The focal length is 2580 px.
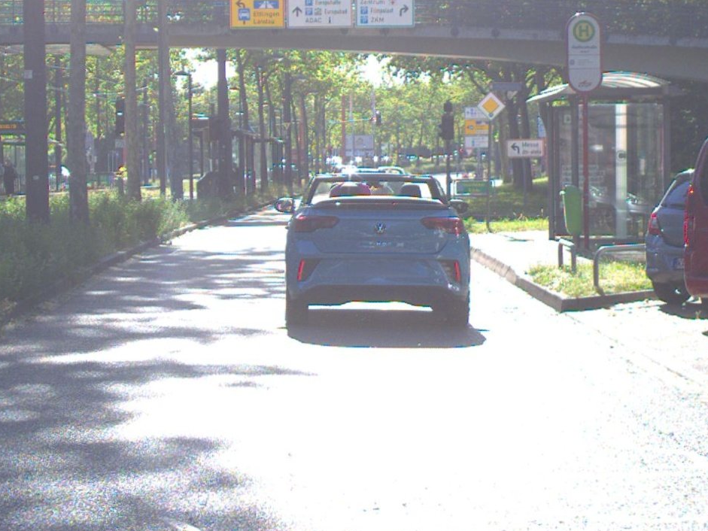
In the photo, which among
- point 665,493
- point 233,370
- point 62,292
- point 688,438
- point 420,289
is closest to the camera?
point 665,493

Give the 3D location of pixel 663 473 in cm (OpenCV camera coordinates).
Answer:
(157, 105, 1318)

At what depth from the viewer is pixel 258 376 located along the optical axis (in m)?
18.8

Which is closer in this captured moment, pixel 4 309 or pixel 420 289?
pixel 4 309

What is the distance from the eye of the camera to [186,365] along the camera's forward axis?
19459 mm

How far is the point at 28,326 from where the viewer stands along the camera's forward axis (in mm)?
23861

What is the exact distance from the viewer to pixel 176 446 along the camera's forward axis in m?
14.1

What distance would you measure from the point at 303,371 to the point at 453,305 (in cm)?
486

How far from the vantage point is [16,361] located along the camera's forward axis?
19942 mm

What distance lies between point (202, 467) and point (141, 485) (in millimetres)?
665

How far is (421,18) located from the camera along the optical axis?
3073 inches

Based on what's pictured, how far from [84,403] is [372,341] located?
637 centimetres

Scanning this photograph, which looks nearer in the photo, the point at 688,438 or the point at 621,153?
the point at 688,438

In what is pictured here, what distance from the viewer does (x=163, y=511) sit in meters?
11.5

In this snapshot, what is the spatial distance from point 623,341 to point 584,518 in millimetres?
11800

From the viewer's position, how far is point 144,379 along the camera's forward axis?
1846cm

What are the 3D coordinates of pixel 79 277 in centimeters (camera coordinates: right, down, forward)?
(-313, 13, 2934)

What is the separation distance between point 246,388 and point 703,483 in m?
5.63

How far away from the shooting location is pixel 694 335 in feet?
76.4

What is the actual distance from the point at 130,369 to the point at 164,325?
518 cm

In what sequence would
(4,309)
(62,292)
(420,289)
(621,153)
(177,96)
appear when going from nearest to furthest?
(4,309), (420,289), (62,292), (621,153), (177,96)

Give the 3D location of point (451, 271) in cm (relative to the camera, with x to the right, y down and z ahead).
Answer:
(90, 5, 2364)

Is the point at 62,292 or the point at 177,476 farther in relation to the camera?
the point at 62,292
